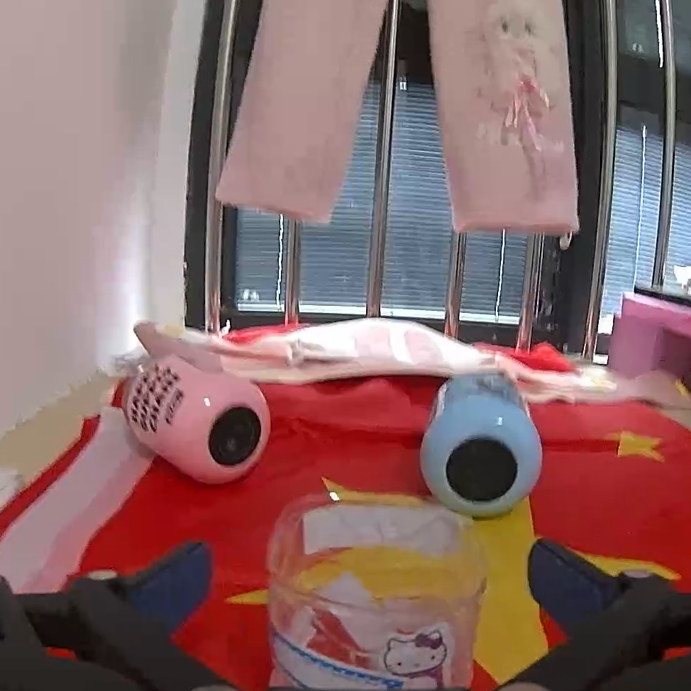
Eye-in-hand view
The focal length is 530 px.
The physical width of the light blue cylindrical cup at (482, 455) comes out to 8 cm.
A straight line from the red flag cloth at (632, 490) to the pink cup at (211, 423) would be 34 cm long.
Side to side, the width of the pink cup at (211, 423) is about 7 cm.
